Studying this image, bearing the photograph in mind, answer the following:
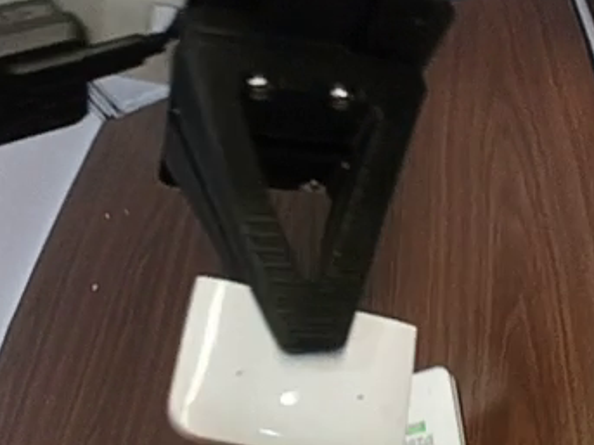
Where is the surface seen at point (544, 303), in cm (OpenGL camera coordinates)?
(16.3, -5.4, -35.9)

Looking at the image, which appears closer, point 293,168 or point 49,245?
point 293,168

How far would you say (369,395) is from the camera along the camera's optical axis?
12.3cm

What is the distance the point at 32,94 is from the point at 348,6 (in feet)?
0.28

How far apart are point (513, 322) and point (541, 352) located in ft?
0.10

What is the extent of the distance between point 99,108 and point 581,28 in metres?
0.75

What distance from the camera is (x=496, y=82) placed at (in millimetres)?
504

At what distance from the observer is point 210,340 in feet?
0.40

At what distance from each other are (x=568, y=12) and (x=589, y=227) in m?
0.26

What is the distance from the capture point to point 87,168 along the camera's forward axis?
2.716ft

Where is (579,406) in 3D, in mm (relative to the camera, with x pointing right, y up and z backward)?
(168, -109, -308)

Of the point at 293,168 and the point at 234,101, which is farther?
the point at 293,168

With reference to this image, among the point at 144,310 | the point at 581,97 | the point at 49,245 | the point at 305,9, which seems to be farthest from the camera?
the point at 49,245

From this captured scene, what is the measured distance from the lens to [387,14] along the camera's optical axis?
0.14 metres

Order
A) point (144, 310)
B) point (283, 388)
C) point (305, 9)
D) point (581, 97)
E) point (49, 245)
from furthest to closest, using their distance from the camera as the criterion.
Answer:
point (49, 245), point (144, 310), point (581, 97), point (305, 9), point (283, 388)

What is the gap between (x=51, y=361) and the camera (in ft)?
1.95

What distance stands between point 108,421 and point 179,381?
0.43 m

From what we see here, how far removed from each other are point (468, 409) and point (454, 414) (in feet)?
0.07

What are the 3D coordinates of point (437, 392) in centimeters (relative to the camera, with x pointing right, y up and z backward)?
(8.7, -10.4, -34.2)

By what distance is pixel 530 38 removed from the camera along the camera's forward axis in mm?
515

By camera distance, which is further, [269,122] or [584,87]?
[584,87]

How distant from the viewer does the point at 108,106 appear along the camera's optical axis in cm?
93.9

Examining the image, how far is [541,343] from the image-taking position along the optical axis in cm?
34.4
